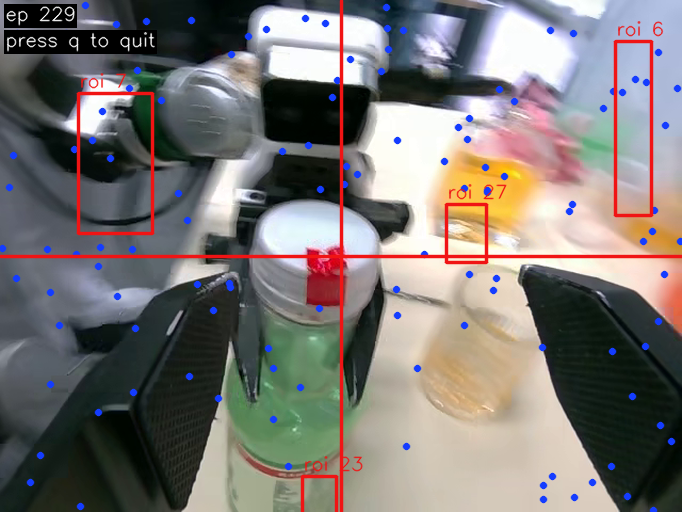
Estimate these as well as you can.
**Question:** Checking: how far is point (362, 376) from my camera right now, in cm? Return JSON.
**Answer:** {"answer_cm": 15}

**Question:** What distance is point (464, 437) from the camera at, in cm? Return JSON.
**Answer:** {"answer_cm": 29}

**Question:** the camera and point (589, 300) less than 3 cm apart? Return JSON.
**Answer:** {"answer": false}

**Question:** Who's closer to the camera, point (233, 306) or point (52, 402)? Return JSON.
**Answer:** {"answer": "point (233, 306)"}

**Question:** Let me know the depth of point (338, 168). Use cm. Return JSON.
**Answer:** {"answer_cm": 19}

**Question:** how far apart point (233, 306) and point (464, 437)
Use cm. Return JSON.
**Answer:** {"answer_cm": 25}

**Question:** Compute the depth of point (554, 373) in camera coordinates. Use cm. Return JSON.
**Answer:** {"answer_cm": 9}

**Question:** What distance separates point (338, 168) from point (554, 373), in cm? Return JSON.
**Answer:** {"answer_cm": 13}

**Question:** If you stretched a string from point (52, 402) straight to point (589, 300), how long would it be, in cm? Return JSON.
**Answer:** {"answer_cm": 49}

